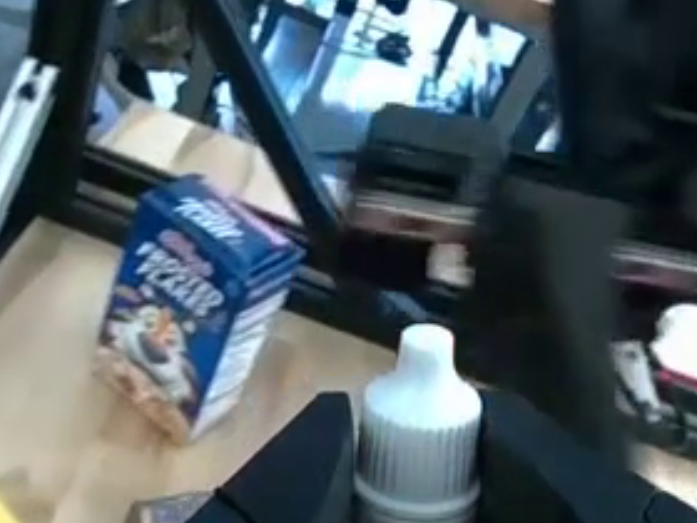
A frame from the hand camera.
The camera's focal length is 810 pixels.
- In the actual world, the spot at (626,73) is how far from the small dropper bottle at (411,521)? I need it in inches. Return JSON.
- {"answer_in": 6.4}
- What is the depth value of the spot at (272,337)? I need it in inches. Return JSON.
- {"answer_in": 20.6}
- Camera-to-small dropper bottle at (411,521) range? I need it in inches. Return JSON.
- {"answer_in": 3.7}
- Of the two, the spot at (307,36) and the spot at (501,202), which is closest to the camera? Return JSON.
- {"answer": "spot at (501,202)"}
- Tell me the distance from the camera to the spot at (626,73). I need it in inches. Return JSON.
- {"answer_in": 8.6}
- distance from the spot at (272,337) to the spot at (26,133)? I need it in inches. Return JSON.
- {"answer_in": 7.5}
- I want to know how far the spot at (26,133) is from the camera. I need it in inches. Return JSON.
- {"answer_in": 18.3}
